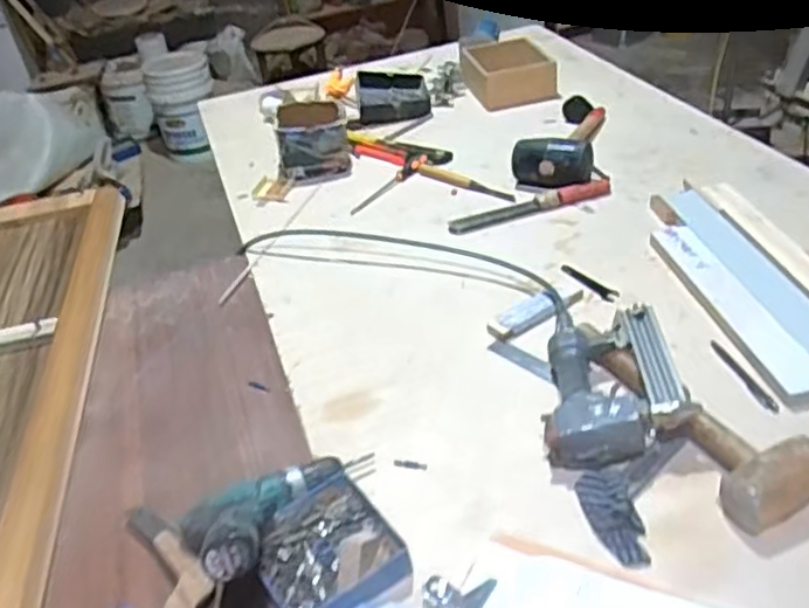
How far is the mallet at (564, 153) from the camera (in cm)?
142.3
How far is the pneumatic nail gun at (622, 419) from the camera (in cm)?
90.4
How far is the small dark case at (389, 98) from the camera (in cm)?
169.2
